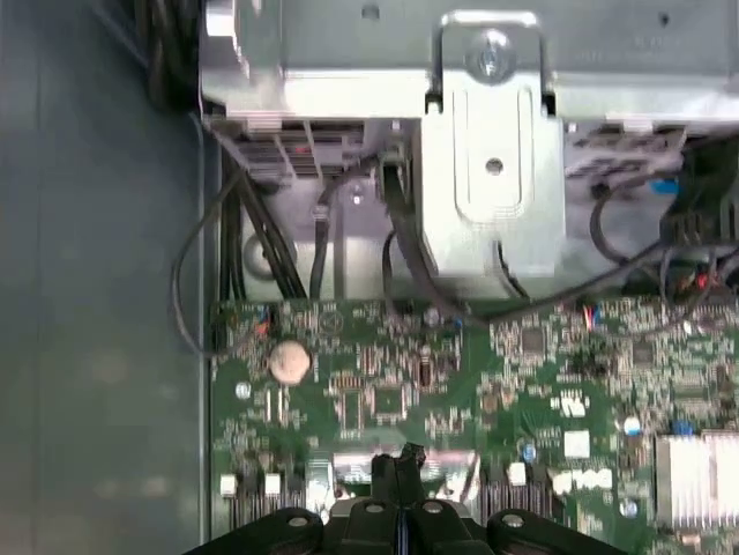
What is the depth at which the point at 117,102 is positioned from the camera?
147 millimetres

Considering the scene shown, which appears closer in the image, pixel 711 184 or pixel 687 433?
pixel 711 184

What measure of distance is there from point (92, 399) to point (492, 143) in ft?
0.483

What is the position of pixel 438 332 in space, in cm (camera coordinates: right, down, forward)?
(3.6, 2.5, 23.3)

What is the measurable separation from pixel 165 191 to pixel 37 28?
0.076m

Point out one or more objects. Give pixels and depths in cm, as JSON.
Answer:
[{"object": "motherboard", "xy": [381, 394], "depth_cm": 23.2}]

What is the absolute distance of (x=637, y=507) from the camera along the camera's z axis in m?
0.235

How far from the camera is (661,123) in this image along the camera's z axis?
16.2 cm

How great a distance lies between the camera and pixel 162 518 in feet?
0.582

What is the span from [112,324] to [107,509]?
56 mm

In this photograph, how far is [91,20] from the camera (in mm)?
134

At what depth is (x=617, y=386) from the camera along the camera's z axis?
236 millimetres

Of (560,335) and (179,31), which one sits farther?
(560,335)

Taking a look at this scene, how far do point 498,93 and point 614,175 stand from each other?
0.117 metres

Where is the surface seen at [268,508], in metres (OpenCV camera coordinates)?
(-0.049, 0.111, 0.224)

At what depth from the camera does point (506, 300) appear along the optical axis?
23.4 cm

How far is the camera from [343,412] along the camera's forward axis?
0.231 metres

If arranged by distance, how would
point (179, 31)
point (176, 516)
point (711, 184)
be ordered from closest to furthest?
point (179, 31), point (711, 184), point (176, 516)
